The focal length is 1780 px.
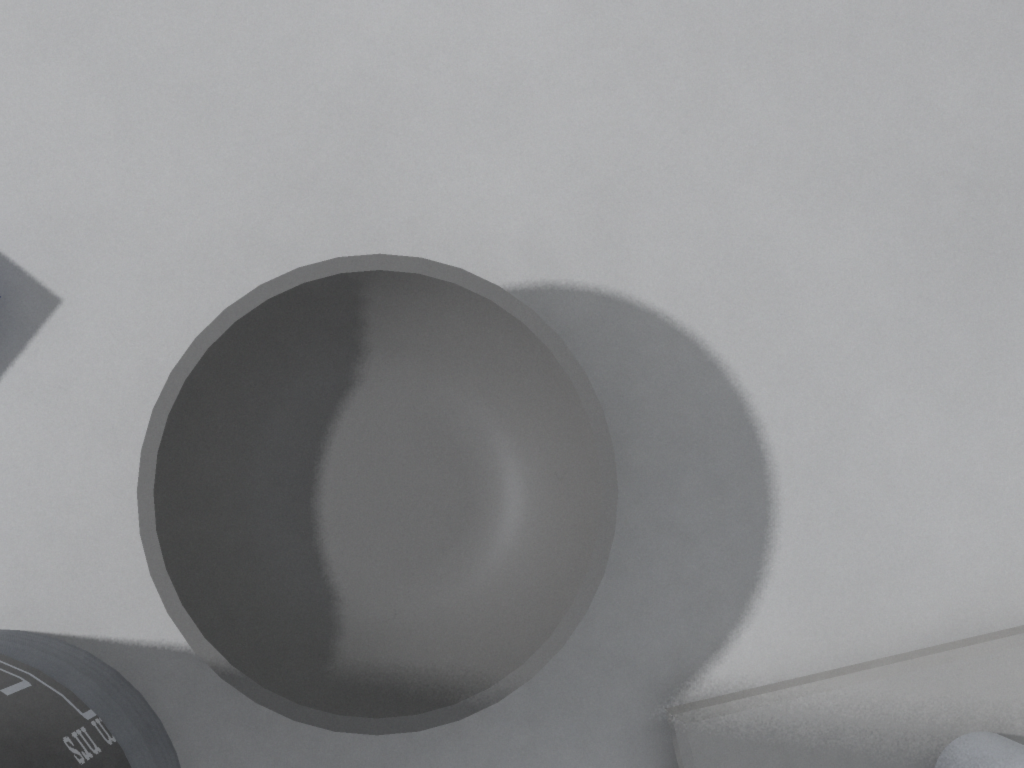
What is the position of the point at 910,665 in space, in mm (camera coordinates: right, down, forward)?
(76, 53, 338)

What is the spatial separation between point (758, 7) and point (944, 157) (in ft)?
0.158

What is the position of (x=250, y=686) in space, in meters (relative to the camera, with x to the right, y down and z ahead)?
(-0.047, 0.054, 0.320)

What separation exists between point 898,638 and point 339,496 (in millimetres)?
114

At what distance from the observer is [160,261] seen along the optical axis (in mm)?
353

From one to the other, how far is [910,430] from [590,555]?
2.97 inches

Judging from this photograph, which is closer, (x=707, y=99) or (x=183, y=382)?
(x=183, y=382)

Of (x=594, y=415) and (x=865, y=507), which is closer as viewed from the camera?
(x=594, y=415)

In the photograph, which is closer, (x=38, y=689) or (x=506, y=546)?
(x=38, y=689)

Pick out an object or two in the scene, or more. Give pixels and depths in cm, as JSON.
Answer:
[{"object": "bowl", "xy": [377, 494], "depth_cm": 34.7}]

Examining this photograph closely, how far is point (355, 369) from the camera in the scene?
1.140ft

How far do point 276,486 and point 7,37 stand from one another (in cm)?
10.5

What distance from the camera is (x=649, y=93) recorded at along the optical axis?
358mm

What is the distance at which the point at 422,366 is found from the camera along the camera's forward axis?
34.7 cm

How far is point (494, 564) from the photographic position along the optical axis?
34.5cm

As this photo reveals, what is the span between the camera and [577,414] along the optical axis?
0.329m

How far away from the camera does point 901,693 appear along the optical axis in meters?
0.336

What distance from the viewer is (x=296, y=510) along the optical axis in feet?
1.137
